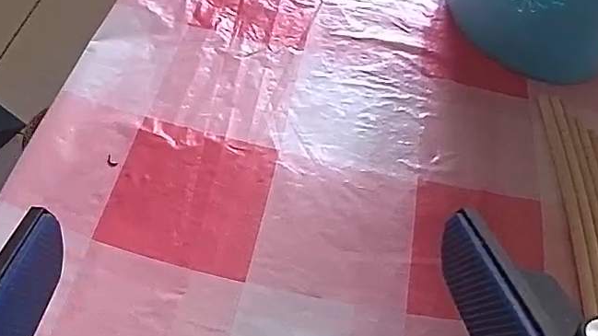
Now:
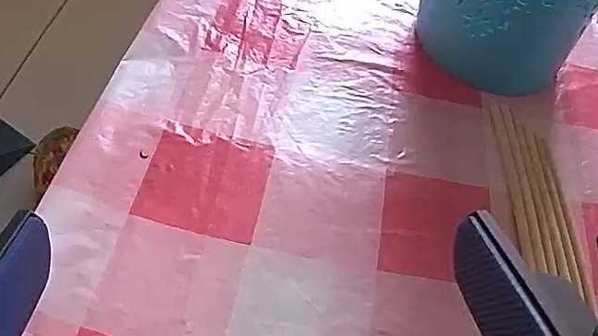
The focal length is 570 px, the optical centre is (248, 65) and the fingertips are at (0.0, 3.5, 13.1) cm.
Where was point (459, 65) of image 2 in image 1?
[500, 46]
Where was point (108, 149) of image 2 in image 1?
[68, 155]
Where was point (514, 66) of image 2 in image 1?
[567, 48]
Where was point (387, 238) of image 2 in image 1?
[419, 270]
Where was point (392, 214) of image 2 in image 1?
[425, 237]
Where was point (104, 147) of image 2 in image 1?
[63, 152]
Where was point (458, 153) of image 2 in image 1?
[503, 156]
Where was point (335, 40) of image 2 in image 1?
[352, 13]
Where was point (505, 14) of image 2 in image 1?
out of view
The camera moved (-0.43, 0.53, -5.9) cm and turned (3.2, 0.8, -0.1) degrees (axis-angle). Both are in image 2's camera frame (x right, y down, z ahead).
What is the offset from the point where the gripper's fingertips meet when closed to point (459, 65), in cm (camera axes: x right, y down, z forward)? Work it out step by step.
Match in image 1: (500, 46)
Lens distortion: too large to triangulate
Depth by eye ≈ 31.4 cm
Right of the camera ≈ 12.2 cm
Down from the camera ≈ 0.0 cm
Offset = (right, down, depth) − fingertips = (12.2, 0.0, 31.4) − (0.0, 3.5, 13.1) = (12.2, -3.5, 18.3) cm
Is that point where the fingertips would close? no
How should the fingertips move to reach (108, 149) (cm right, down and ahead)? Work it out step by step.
Match in image 1: (68, 155)
Lens distortion: small
Without the rotation = (68, 155) rotated by (-3.2, -0.8, 0.1) degrees = (57, 188)
Disparity in x = 57 − 108 = -51 px
Pixels from centre = 57 − 248 = -191 px
Depth = (focal length × move right − pixels from centre × move ahead) ÷ disparity = (570 × (-0.43) − (-191) × (-5.9)) ÷ (-51) = (-245.1 − 1126.9) ÷ (-51) = -1372 ÷ (-51) = 26.9 cm
Right of the camera ≈ -6.8 cm
Down from the camera ≈ 4.1 cm
Offset = (right, down, depth) − fingertips = (-6.8, 4.1, 26.9) − (0.0, 3.5, 13.1) = (-6.8, 0.6, 13.8) cm
Is that point where the fingertips would close? no
